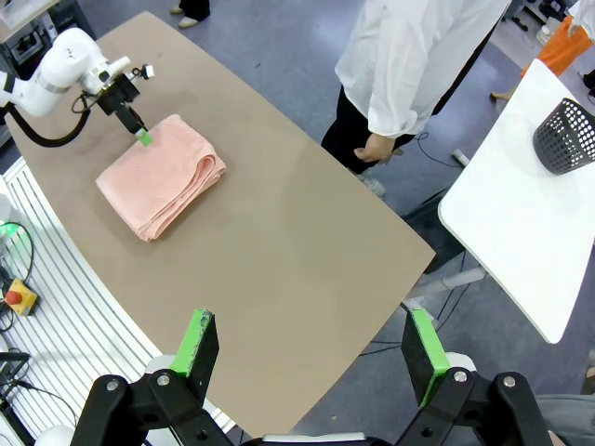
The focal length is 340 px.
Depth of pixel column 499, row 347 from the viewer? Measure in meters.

1.694 m

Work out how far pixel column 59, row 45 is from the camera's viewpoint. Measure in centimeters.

46.2 cm

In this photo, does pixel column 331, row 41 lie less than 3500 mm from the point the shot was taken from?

yep

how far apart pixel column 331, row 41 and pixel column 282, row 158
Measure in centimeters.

177.5 cm

